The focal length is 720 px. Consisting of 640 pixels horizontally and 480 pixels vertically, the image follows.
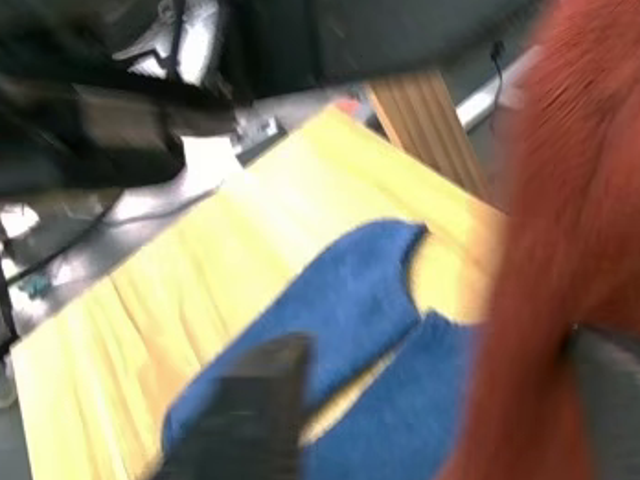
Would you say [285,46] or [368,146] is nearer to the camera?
[285,46]

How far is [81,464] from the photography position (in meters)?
0.415

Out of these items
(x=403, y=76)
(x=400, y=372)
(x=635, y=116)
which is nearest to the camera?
(x=635, y=116)

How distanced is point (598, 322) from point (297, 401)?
4.3 centimetres

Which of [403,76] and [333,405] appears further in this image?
[333,405]

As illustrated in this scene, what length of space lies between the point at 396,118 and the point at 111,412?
0.251 metres

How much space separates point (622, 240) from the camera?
0.086 metres

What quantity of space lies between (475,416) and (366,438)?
0.764ft

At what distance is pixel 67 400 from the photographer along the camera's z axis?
18.24 inches

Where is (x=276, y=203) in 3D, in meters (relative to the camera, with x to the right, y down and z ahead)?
(-0.029, -0.025, 0.511)

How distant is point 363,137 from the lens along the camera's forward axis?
0.514m

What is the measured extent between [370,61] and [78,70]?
1.86 inches

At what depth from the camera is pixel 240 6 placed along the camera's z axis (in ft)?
0.452

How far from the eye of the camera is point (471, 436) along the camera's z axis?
0.320 feet

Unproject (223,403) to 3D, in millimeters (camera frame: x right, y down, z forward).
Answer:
(-11, 19, 82)

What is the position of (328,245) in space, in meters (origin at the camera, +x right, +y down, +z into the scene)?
(0.006, 0.004, 0.434)

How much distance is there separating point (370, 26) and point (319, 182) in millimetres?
376

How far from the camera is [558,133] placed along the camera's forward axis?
3.42 inches

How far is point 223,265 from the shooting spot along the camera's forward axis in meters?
0.490

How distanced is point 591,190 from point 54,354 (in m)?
0.479

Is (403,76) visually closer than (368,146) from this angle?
Yes

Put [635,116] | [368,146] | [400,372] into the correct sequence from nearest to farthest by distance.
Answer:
[635,116] → [400,372] → [368,146]

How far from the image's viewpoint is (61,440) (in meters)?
0.439
